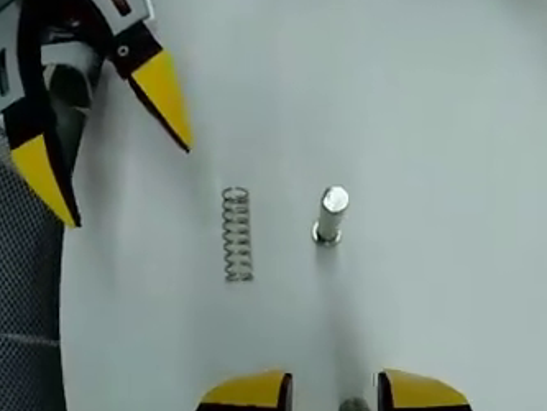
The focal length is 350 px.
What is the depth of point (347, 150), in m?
0.219
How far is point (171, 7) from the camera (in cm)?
25.7
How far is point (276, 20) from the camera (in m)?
0.253
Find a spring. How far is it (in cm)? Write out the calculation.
Position in the image: (234, 196)
Opposite edges: (234, 187), (239, 281)
Apparent span = √((239 - 234)² + (281 - 187)²) = 94 px
Physical span ≈ 5.6 cm
Depth = focal length × physical span / apparent span = 350 × 5.6 / 94 = 20.9 cm
